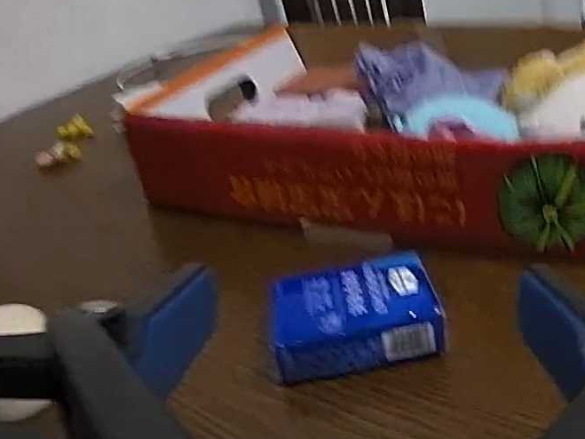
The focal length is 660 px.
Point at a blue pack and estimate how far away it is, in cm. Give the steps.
Position in the image: (354, 315)
Edge pixels: (267, 338), (440, 299)
Span in pixels = sqrt((440 - 267)^2 + (338 - 299)^2) = 177 px
Actual span: about 7.4 cm
Distance from the camera = focal length * actual span / span in pixels = 660 * 7.4 / 177 = 27.6 cm
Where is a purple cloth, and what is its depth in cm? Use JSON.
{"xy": [412, 67], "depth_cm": 50.5}
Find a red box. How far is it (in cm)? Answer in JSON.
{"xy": [385, 191], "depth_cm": 35.5}
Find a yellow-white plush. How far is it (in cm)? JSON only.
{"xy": [572, 84], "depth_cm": 41.2}
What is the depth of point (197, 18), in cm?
95.2
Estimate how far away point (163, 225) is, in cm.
42.4
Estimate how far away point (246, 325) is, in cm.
31.4
